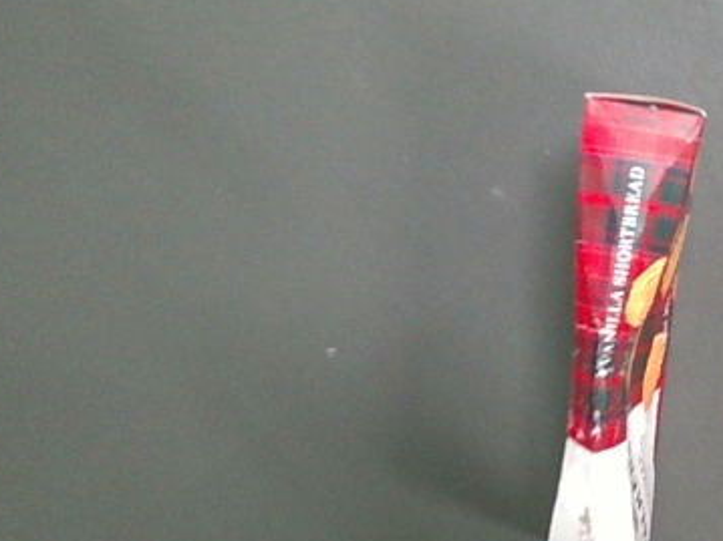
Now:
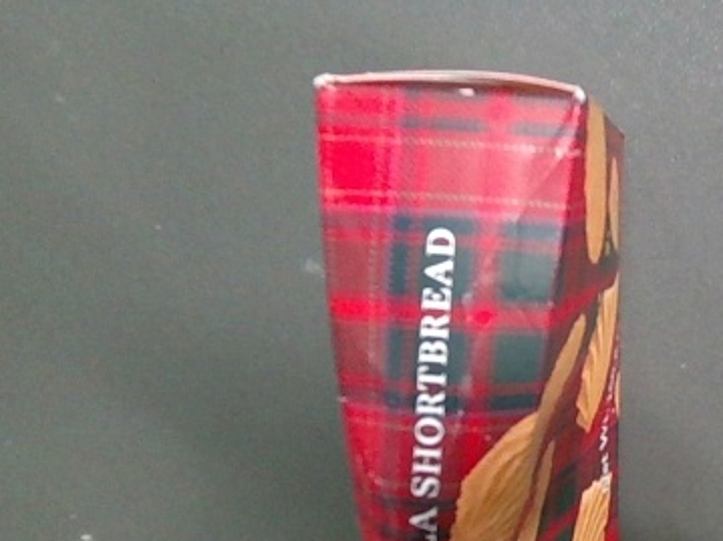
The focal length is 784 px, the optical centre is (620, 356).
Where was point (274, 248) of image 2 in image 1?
[473, 180]
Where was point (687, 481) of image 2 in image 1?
[712, 349]
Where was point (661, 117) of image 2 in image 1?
[718, 122]
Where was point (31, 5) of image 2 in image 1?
[345, 19]
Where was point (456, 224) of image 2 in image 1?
[644, 167]
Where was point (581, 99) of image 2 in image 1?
[703, 117]
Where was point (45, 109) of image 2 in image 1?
[343, 82]
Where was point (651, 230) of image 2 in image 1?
[705, 190]
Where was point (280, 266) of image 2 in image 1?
[475, 191]
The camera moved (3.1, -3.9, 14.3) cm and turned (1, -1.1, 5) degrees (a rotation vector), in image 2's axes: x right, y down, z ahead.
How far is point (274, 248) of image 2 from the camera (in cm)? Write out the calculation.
In image 1: (473, 180)
Lens distortion: small
Without the rotation = (473, 180) rotated by (-1, 1.1, -5) degrees = (475, 208)
Parallax in x = 475 − 274 = 201 px
Pixels from centre = 475 − 620 = -145 px
Depth = (focal length × move right − pixels from centre × move ahead) / parallax = (784 × 3.1 − (-145) × 14.3) / 201 = (2430.4 − (-2073.5)) / 201 = 4503.9 / 201 = 22.4 cm
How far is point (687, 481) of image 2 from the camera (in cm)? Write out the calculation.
In image 1: (712, 349)
Lens distortion: small
Without the rotation = (712, 349) rotated by (-1, 1.1, -5) degrees = (727, 354)
Parallax in y = 354 − 481 = -127 px
Pixels from centre = 354 − 356 = -2 px
Depth = (focal length × move down − pixels from centre × move ahead) / parallax = (784 × (-3.9) − (-2) × 14.3) / (-127) = (-3057.6 − (-28.6)) / (-127) = -3029 / (-127) = 23.9 cm
